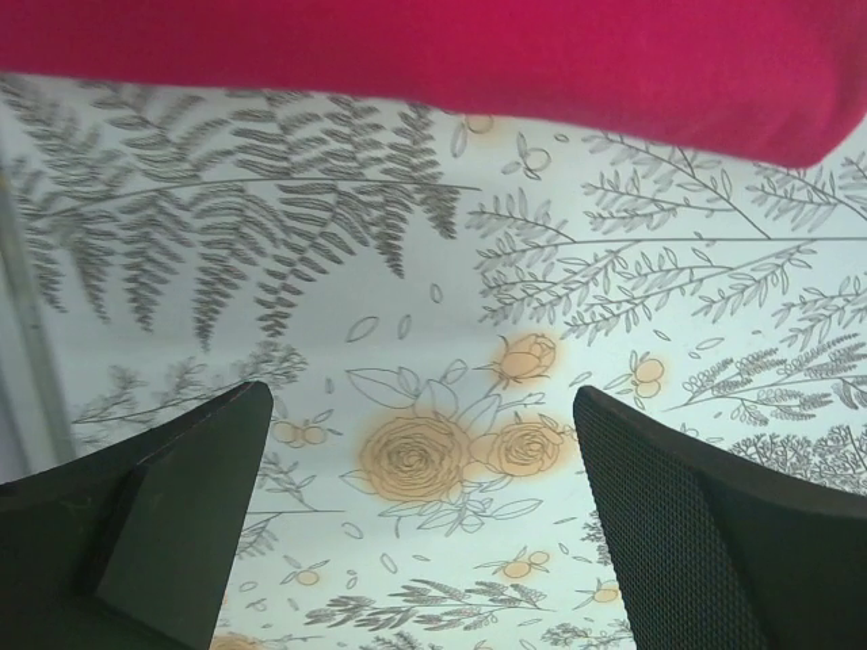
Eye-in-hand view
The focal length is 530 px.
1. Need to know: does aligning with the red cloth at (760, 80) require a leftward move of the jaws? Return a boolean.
false
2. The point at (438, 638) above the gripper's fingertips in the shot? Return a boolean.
false
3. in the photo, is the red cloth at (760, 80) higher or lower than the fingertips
higher
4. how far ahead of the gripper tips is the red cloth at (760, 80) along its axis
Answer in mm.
55 millimeters
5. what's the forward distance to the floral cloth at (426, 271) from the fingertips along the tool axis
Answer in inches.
1.4 inches
